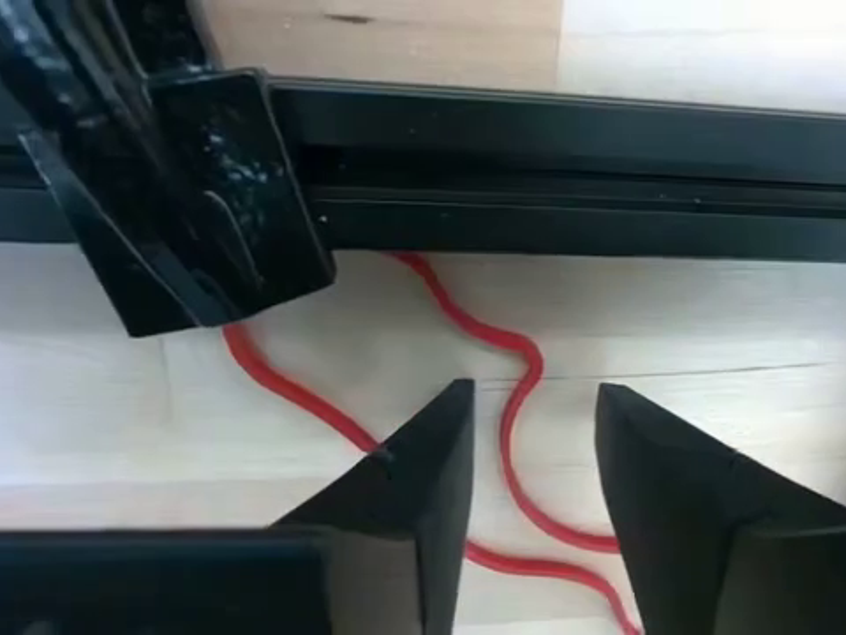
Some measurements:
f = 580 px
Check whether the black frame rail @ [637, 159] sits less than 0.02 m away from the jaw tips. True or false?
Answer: False.
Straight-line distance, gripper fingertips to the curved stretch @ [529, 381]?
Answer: 0.7 cm.
